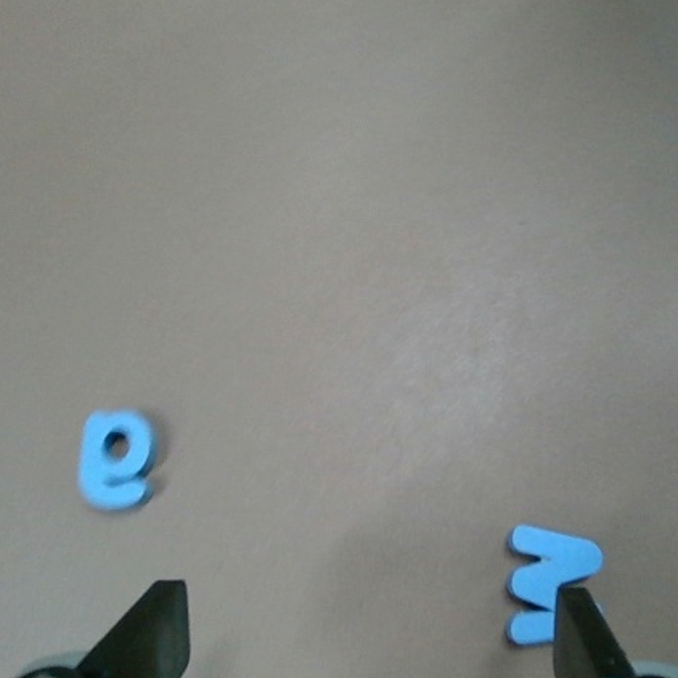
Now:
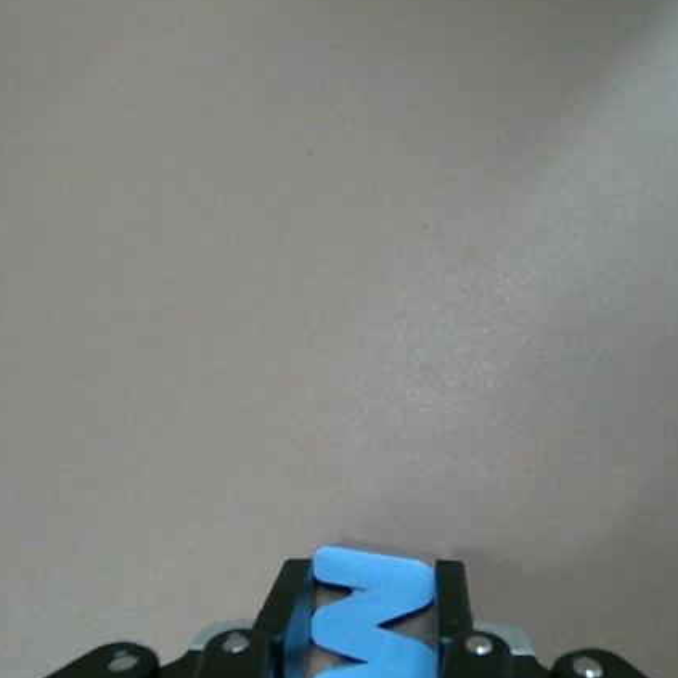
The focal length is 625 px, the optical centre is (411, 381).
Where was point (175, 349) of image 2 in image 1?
[418, 364]
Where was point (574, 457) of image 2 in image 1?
out of view
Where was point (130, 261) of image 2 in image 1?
[383, 290]
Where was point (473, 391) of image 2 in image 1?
[640, 424]
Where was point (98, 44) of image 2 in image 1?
[356, 107]
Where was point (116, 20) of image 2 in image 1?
[370, 89]
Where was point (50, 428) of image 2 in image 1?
[322, 413]
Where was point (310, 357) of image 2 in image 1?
[521, 384]
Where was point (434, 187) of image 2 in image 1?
[617, 263]
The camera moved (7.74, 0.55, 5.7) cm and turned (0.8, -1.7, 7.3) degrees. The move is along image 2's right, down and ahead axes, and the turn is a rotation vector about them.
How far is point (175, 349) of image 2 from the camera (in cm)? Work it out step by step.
In image 1: (418, 364)
Lens distortion: small
Without the rotation = (418, 364) rotated by (-0.8, 1.7, -7.3) degrees = (435, 371)
Disparity in x = 435 − 175 = 260 px
Pixels from centre = 435 − 411 = 24 px
Depth = (focal length × move right − pixels from centre × move ahead) / disparity = (625 × 7.74 − 24 × 5.7) / 260 = (4837.5 − 136.8) / 260 = 4700.7 / 260 = 18.1 cm
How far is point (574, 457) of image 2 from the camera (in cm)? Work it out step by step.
In image 1: out of view, so can't triangulate
Estimated depth ≈ 16.9 cm
